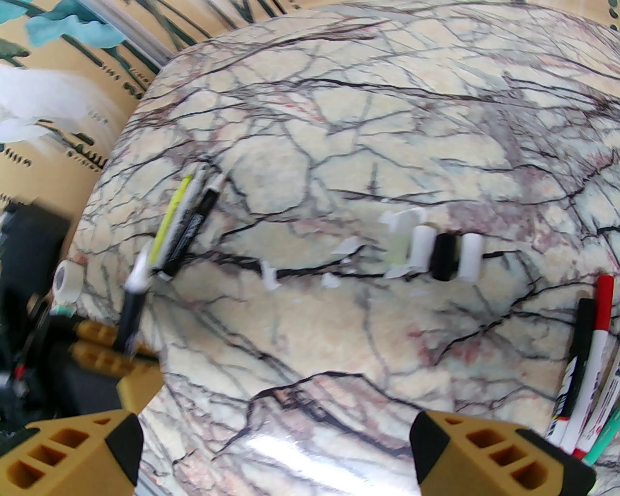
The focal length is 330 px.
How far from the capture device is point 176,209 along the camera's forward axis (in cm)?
36.3

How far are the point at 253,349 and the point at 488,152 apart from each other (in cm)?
25.8

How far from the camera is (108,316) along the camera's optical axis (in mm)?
396

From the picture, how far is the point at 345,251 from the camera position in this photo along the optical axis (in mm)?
254

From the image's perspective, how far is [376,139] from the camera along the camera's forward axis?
0.899 feet

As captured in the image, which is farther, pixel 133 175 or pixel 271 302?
pixel 133 175

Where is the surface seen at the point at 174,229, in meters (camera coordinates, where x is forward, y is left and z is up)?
(0.355, 0.118, 0.024)

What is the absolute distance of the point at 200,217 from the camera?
34.2 cm

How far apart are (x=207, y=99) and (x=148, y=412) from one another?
1.431 feet

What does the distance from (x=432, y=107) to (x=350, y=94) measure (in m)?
0.092

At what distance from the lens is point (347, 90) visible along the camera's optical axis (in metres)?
0.313

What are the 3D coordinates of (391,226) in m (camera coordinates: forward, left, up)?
(0.241, -0.086, 0.019)

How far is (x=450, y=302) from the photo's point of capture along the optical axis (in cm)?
19.9

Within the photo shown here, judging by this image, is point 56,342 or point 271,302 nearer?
point 56,342

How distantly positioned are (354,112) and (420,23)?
0.177 m

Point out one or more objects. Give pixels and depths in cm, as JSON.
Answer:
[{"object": "row mid-bench", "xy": [422, 249], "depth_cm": 21.0}]

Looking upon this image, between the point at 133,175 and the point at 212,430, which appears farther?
the point at 133,175

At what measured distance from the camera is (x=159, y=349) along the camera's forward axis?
32.5 centimetres
